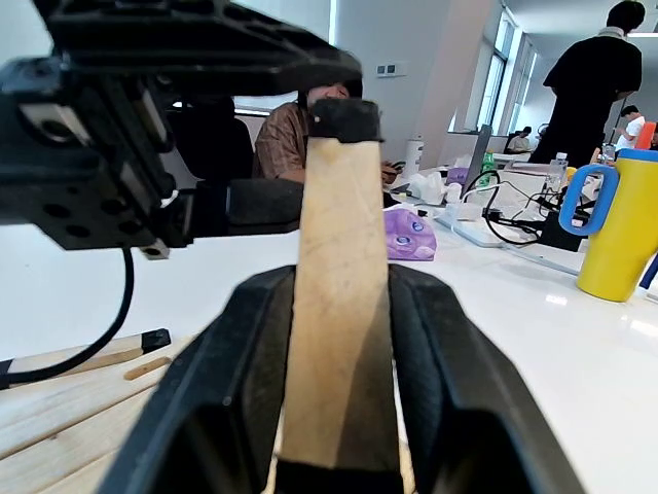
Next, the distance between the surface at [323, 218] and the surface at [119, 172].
Straight line: 3 inches.

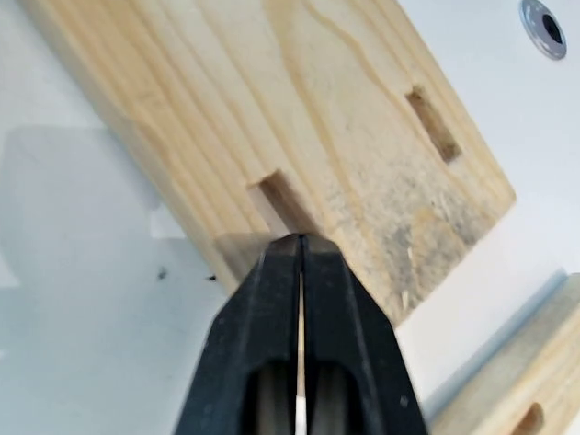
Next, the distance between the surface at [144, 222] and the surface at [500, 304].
Straight line: 7 inches.

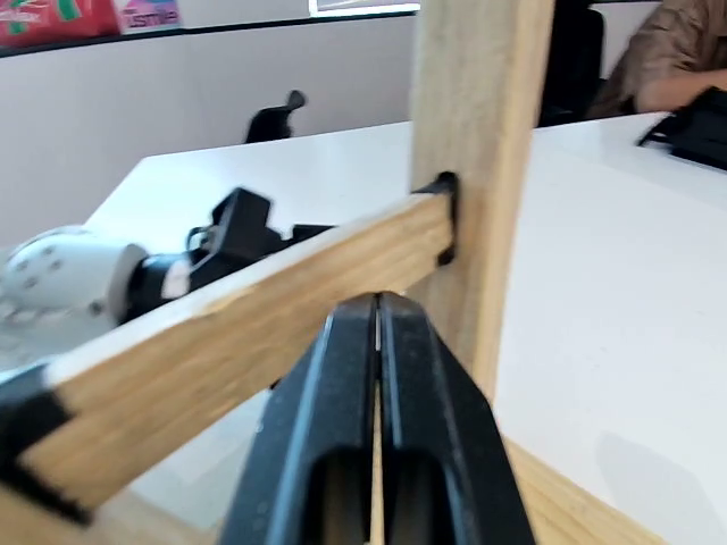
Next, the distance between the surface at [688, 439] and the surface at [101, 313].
Straight line: 12 inches.

